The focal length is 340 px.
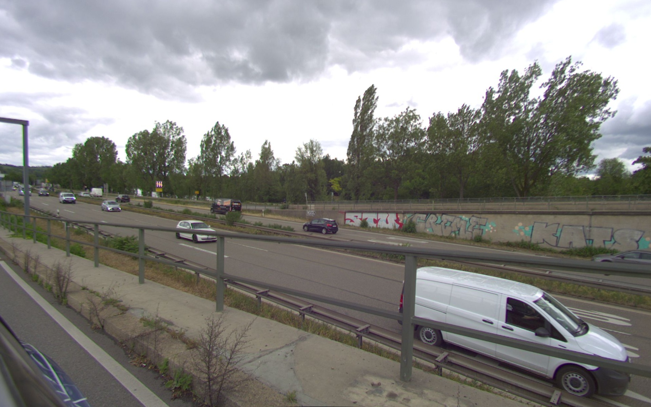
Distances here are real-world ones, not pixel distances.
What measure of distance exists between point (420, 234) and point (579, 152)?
67.6ft

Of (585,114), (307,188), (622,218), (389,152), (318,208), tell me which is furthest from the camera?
(307,188)

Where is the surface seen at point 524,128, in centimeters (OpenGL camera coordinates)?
(2278, 808, -3782)

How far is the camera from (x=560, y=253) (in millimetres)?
27236

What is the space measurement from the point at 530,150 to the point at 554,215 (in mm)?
14771

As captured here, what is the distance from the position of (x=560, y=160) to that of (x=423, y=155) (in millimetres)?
15783

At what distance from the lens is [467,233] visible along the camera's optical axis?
3236 cm

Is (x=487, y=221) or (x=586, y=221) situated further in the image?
(x=487, y=221)

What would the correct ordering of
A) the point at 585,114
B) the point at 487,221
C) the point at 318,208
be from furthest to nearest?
the point at 318,208 → the point at 585,114 → the point at 487,221

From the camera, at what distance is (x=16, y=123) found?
2364cm

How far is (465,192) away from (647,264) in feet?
99.1

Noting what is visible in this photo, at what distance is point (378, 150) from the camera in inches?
1900

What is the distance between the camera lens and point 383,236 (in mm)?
34428

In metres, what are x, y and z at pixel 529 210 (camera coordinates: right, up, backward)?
(21.00, -0.83, -34.03)

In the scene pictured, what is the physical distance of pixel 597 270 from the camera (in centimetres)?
2110

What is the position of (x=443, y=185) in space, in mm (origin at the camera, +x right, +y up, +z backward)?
(18290, 2502, -50221)

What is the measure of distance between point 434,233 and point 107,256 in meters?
28.3

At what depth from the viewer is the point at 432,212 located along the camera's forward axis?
34487 millimetres

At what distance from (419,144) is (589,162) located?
18304 millimetres

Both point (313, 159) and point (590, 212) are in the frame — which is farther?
point (313, 159)

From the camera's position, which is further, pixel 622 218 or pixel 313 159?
pixel 313 159

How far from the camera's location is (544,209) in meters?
33.7

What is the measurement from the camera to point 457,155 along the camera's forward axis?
120ft
